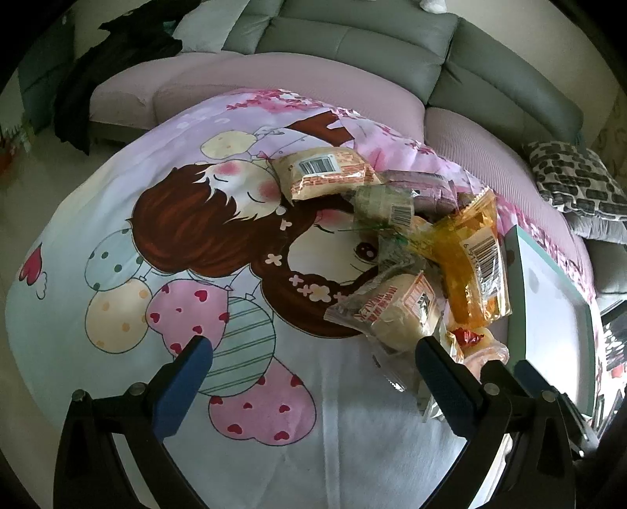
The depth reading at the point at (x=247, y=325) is 15.7 centimetres.
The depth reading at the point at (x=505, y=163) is 44.3 centimetres.
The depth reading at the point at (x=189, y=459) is 10.2 centimetres.
